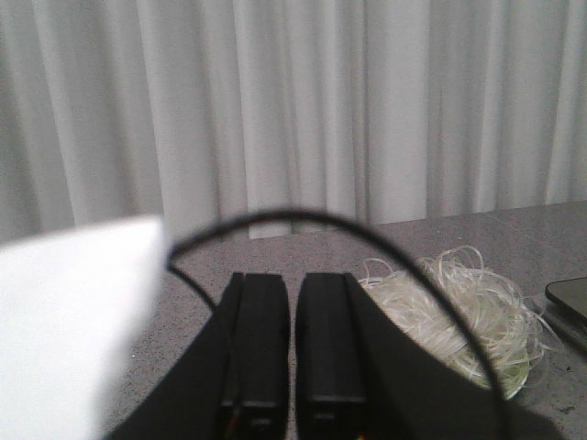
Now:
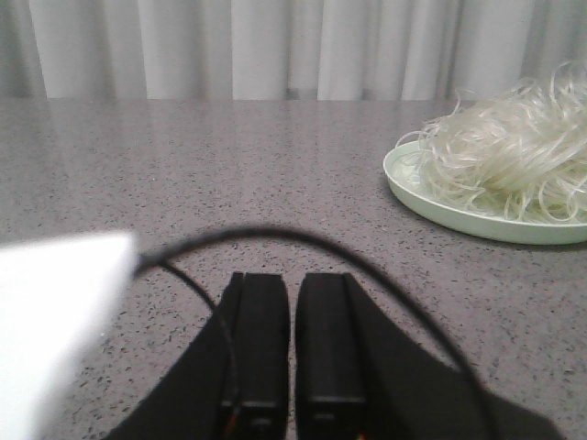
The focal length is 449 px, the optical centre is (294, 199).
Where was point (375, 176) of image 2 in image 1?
hidden
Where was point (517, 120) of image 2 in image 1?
[416, 307]
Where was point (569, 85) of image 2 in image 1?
[453, 272]
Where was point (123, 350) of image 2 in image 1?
out of view
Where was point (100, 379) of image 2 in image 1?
out of view
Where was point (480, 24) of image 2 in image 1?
[384, 159]
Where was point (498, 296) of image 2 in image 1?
out of view
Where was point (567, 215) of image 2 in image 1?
hidden
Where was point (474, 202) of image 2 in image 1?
hidden
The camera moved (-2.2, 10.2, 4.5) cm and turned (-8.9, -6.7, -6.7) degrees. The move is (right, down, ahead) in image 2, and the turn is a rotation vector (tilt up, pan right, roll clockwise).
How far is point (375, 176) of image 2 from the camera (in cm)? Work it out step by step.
Same point in image 1: hidden, so can't triangulate
Depth ≈ 41.5 cm
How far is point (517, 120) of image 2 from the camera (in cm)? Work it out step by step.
Same point in image 1: (416, 307)
Lens distortion: small
Without the rotation = (416, 307) rotated by (8.9, 6.7, 6.7) degrees = (460, 255)
Parallax in y = 255 - 120 = 135 px
Pixels from centre = 255 - 199 = 56 px
Depth = (focal length × move down - pixels from centre × move ahead) / parallax = (449 × 10.2 - 56 × 4.5) / 135 = (4579.8 - 252) / 135 = 4327.8 / 135 = 32.1 cm
